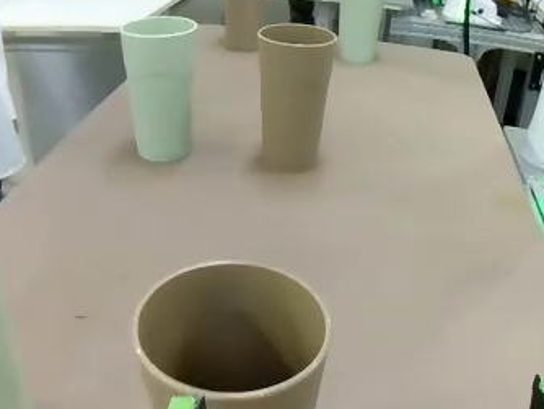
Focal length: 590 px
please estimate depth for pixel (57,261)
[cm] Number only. 54.1
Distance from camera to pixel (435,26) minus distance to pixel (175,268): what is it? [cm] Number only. 154.1
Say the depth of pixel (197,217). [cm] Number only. 61.5
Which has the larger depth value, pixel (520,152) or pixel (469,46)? pixel (469,46)
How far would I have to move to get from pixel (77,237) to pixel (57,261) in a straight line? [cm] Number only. 4.1
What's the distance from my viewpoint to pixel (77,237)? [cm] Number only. 57.5
